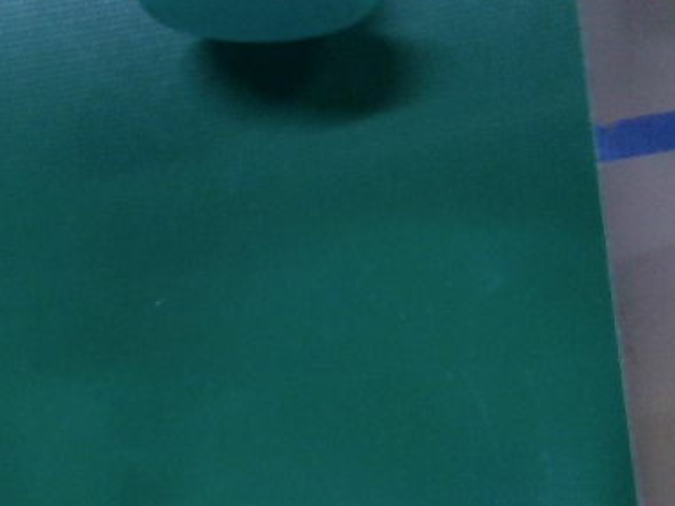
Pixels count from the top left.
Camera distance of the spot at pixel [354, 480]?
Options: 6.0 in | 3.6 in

6.0 in

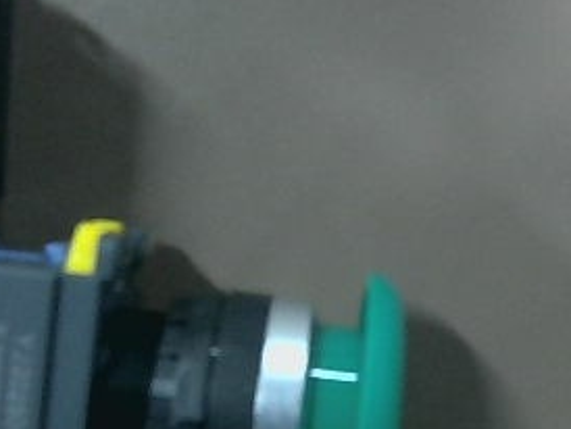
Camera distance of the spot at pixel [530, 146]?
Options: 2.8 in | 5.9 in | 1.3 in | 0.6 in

5.9 in

